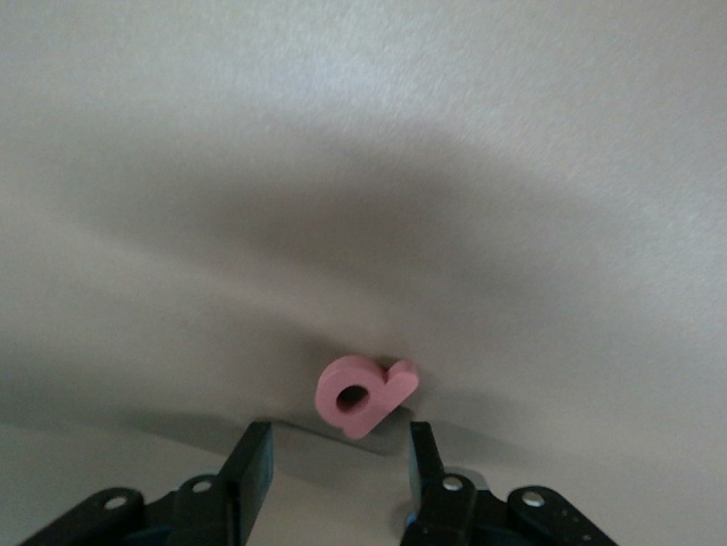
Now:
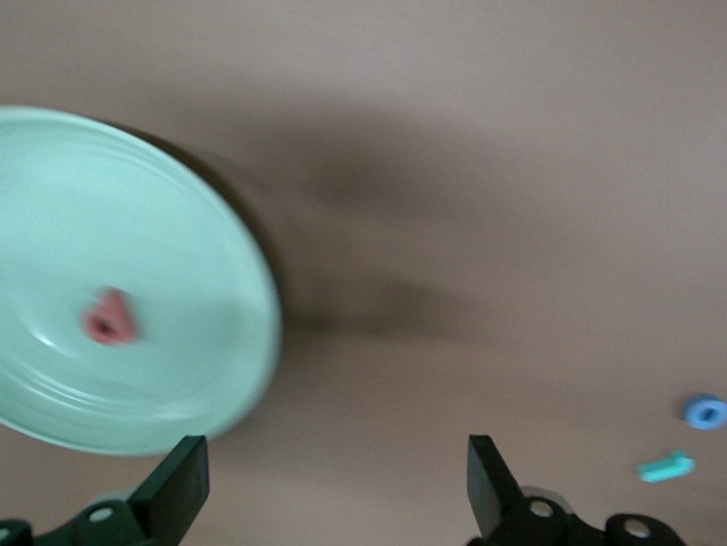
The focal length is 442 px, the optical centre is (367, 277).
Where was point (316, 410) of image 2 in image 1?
out of view
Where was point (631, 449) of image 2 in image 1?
out of view
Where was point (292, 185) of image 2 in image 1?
out of view
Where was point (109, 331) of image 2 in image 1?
out of view
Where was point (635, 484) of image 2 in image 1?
out of view
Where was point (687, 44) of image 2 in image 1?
out of view
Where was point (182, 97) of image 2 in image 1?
out of view
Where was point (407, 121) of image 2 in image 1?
out of view
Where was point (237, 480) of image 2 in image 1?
out of view
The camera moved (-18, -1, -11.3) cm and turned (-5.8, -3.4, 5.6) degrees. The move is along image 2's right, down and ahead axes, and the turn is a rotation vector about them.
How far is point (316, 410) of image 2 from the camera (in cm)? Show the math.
Same point in image 1: out of view, so can't triangulate
Depth ≈ 28.9 cm
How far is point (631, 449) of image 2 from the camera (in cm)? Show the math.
Same point in image 1: out of view, so can't triangulate
Depth ≈ 30.7 cm
